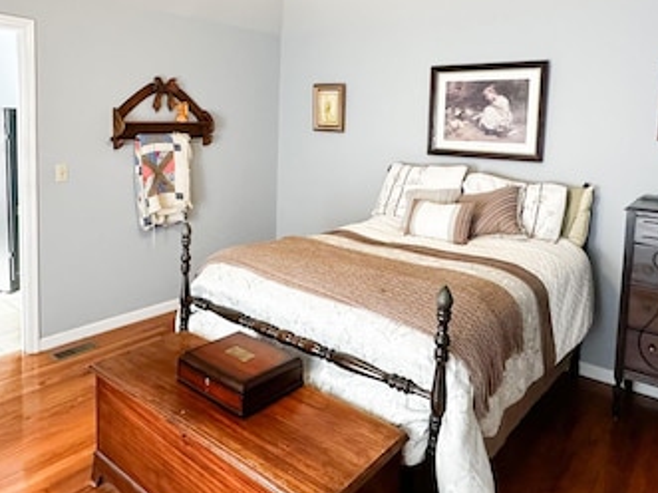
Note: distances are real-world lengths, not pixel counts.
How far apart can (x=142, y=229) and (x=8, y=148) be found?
1.27 meters

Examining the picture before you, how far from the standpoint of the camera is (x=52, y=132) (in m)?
3.20

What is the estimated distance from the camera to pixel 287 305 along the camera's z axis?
7.45 ft

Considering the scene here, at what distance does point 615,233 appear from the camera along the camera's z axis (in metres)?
3.22

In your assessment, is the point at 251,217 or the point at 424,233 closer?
the point at 424,233

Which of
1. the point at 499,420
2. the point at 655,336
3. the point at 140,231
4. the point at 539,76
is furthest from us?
the point at 140,231

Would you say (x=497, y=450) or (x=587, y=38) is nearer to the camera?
(x=497, y=450)

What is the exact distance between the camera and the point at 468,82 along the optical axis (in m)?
3.57

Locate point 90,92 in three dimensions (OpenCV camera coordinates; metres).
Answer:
(-1.59, -1.03, 3.32)

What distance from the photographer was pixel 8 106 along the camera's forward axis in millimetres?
3964

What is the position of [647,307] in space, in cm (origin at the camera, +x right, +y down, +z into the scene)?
(155, 27, 276)

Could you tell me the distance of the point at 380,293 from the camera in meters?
2.20

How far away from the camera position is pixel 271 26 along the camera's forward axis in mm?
4348

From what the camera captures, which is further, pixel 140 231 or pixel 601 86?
pixel 140 231

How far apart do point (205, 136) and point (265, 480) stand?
120 inches

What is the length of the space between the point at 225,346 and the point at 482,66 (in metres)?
2.55

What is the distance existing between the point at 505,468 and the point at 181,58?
10.7ft

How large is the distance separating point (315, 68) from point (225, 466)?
3.42 m

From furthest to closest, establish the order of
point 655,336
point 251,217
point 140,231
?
point 251,217, point 140,231, point 655,336

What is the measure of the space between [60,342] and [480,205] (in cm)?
285

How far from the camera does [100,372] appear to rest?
215 centimetres

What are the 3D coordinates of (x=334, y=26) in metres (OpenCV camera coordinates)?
(0.04, -1.82, 4.15)

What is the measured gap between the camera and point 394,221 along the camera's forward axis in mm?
3643
